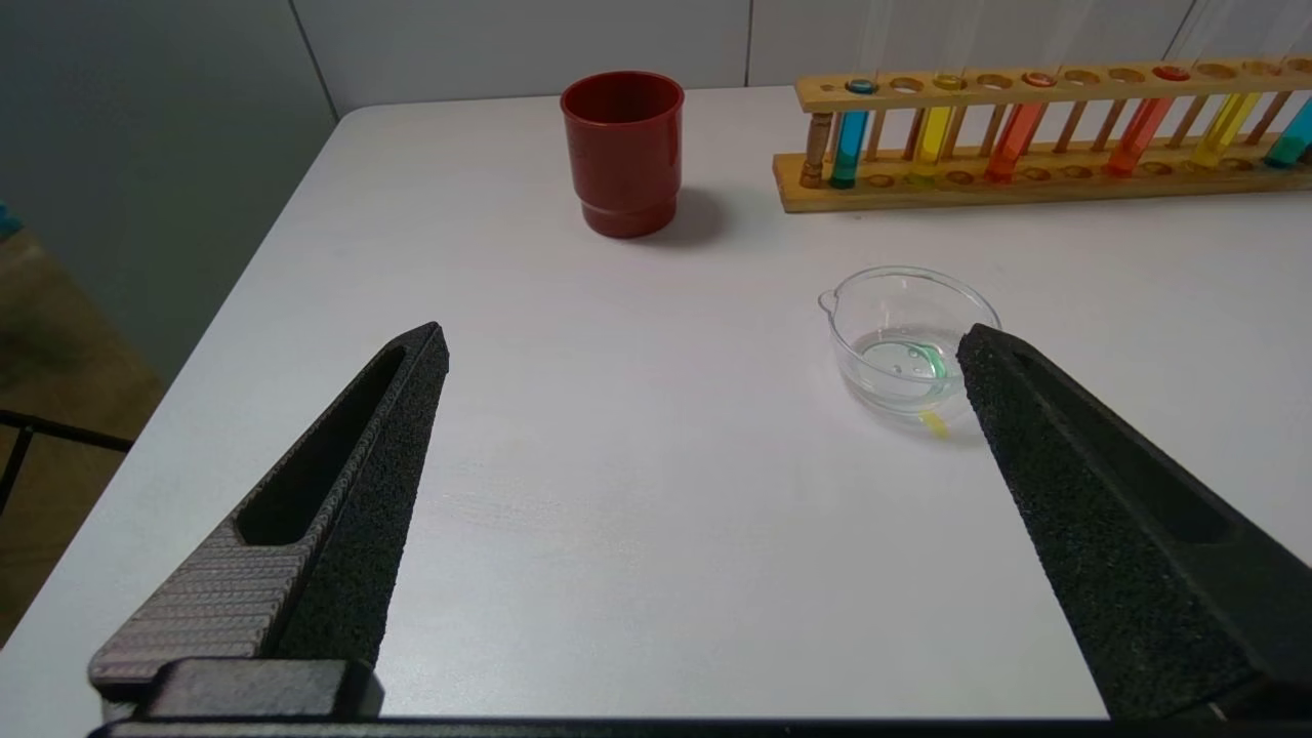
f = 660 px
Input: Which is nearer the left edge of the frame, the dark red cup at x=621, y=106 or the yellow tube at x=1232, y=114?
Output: the dark red cup
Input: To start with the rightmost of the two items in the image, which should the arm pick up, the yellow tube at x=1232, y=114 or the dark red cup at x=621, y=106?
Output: the yellow tube
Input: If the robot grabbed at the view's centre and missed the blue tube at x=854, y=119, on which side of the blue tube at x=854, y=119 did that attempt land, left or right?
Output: left
